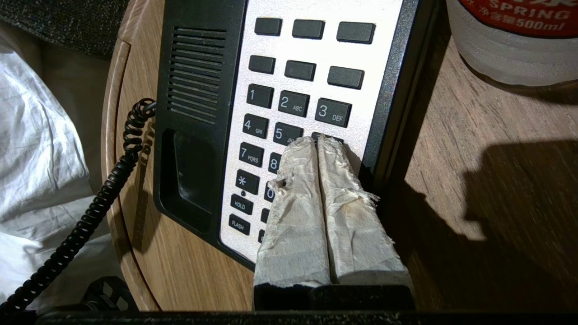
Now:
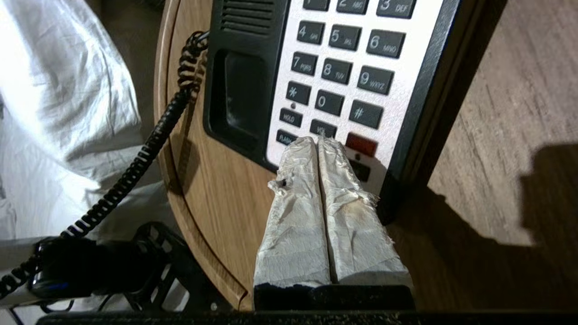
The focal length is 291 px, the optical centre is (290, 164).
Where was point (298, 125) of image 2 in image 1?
[249, 212]
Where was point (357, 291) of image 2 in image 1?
on the gripper
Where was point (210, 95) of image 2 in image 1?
[159, 171]
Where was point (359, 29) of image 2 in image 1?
[301, 129]
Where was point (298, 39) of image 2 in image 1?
[244, 130]
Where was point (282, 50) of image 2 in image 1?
[229, 139]
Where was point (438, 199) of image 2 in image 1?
hidden
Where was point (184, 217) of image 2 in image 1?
[138, 287]
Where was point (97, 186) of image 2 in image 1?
[39, 245]
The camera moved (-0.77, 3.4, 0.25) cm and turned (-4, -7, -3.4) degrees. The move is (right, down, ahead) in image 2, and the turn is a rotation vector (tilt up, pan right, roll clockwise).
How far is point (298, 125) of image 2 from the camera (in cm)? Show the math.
In image 1: (249, 212)
Lens distortion: small
Corrected for the turn = (249, 212) rotated by (4, 7, 3.4) degrees = (283, 190)
Disparity in y = 190 - 125 = 65 px
Pixels from centre = 190 - 164 = 26 px
Depth = (focal length · move down - pixels from centre · move ahead) / disparity = (291 · 3.4 - 26 · 0.25) / 65 = (989.4 - 6.5) / 65 = 982.9 / 65 = 15.1 cm
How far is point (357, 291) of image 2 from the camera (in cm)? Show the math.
In image 1: it moves with the camera, so can't triangulate
Depth by eye ≈ 6.4 cm
